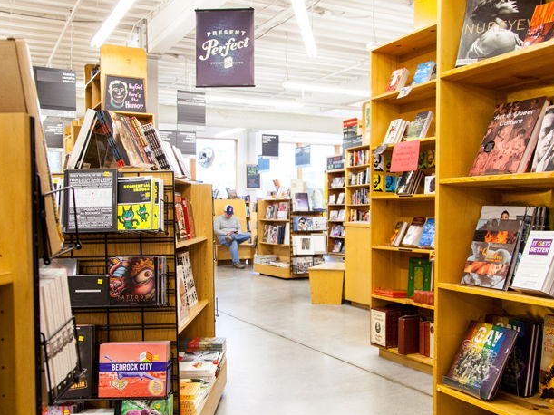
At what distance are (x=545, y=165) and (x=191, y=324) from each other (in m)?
2.74

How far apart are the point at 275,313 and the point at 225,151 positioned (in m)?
12.9

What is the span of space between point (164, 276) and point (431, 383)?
93.5 inches

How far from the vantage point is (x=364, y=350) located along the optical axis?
491cm

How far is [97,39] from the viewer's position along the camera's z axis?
767cm

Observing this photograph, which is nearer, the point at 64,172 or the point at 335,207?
the point at 64,172

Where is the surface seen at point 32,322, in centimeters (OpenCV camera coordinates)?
(-60, 28, 129)

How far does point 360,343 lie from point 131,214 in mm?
3288

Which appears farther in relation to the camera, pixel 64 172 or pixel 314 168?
pixel 314 168

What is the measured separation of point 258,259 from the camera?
10571mm

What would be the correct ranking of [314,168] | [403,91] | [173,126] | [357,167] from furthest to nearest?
[314,168] → [173,126] → [357,167] → [403,91]

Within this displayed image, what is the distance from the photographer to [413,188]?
14.2 ft

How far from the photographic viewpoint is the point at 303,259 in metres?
9.90

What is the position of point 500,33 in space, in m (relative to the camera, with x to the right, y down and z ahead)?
(0.91, -0.70, 2.13)

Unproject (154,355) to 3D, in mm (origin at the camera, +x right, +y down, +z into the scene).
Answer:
(-605, 737, 2577)

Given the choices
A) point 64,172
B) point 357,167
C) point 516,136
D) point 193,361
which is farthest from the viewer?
point 357,167

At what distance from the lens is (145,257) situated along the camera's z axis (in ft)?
8.76

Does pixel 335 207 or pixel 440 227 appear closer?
pixel 440 227

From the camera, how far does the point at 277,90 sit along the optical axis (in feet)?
48.0

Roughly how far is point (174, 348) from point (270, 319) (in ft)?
12.0

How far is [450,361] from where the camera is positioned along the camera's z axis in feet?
7.32

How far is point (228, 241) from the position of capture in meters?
11.6

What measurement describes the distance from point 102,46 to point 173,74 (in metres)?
6.49
